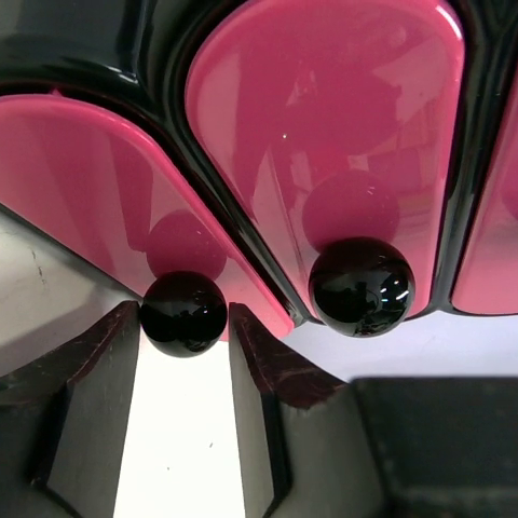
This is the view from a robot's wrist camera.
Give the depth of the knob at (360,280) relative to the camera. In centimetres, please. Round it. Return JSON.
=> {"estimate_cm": 12}
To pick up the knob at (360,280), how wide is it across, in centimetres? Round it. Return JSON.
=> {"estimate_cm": 3}
